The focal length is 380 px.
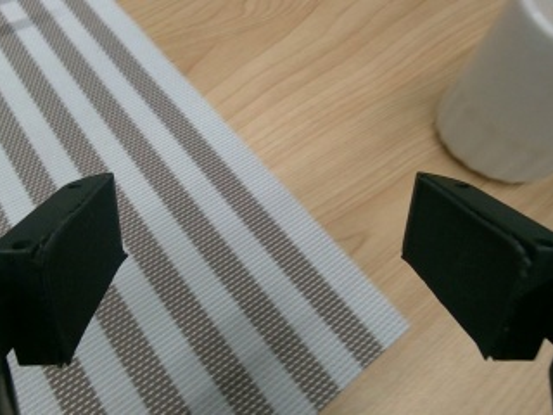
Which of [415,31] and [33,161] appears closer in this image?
[33,161]

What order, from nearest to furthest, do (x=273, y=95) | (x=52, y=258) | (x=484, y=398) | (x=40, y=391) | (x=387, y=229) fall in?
(x=52, y=258)
(x=40, y=391)
(x=484, y=398)
(x=387, y=229)
(x=273, y=95)

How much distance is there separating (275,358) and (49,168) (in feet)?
0.411

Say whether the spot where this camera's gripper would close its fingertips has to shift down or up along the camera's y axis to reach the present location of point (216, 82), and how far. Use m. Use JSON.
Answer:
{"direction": "up", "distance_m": 0.062}

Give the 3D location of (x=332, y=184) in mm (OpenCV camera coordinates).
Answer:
(25, -11, 175)

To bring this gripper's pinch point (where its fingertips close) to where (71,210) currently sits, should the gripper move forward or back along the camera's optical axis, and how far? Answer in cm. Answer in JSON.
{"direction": "back", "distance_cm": 3.2}

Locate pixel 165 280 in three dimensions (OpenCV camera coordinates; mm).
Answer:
(-43, 28, 141)

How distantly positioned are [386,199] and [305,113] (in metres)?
0.060

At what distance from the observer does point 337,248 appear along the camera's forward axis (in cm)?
15.9

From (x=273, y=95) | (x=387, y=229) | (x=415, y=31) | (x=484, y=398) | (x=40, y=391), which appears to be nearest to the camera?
(x=40, y=391)

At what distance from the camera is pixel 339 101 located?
20.2cm

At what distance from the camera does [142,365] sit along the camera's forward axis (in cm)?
12.6

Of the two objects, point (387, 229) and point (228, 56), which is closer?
point (387, 229)

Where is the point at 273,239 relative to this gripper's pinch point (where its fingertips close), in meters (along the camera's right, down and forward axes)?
(0.004, 0.018, 0.049)

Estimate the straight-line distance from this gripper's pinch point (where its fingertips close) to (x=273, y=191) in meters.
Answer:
0.060

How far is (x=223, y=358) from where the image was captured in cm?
13.1

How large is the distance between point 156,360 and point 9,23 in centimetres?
20.6

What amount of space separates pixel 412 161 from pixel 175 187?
4.48 inches

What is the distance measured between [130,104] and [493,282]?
16.8cm

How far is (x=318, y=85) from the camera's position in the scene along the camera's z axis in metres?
0.206

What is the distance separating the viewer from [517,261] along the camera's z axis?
72 mm

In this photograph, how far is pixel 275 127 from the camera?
0.187 meters

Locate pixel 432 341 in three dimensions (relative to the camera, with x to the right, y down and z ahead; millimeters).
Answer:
(58, 50, 146)

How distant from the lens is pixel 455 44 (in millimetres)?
239

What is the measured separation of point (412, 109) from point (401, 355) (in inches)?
4.98

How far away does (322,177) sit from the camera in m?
0.176

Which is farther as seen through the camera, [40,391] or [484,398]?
[484,398]
